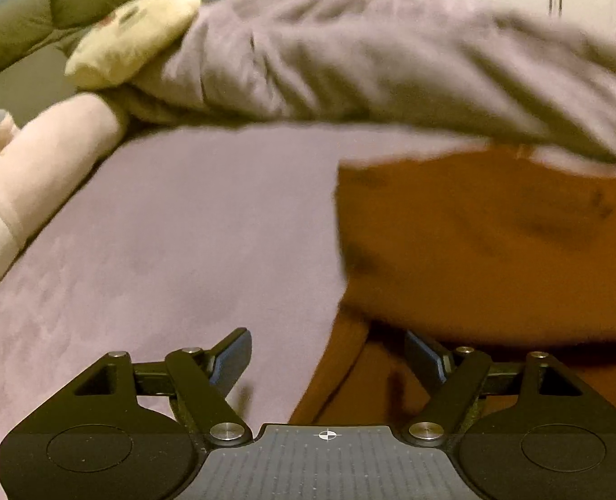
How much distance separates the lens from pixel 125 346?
0.220 metres

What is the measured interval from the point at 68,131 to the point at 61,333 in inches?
12.86

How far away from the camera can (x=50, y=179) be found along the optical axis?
14.20 inches

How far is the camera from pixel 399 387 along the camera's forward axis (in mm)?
164

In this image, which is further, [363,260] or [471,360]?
[363,260]

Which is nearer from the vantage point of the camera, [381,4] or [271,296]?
[271,296]

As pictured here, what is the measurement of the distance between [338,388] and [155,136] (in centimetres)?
52.5

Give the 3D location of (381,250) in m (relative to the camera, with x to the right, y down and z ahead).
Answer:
(0.047, 0.000, 0.214)

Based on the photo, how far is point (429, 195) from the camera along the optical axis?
0.877 feet

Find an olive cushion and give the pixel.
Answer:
(19,31)

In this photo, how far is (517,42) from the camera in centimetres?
31.0

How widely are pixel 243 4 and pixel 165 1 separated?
0.303 metres

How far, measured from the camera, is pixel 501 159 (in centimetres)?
29.3

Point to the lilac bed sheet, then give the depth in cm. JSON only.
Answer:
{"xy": [181, 234], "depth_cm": 30.6}

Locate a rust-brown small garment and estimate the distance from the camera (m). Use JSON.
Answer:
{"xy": [483, 243], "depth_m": 0.221}

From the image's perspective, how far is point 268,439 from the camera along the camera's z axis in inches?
2.34

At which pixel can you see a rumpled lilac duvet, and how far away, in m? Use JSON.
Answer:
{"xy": [370, 58], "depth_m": 0.362}

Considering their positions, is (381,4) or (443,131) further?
(381,4)

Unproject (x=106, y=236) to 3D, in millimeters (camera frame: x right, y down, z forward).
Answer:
(-224, -16, 328)

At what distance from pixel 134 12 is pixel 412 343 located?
632 millimetres

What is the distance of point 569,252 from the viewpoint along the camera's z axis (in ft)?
0.652
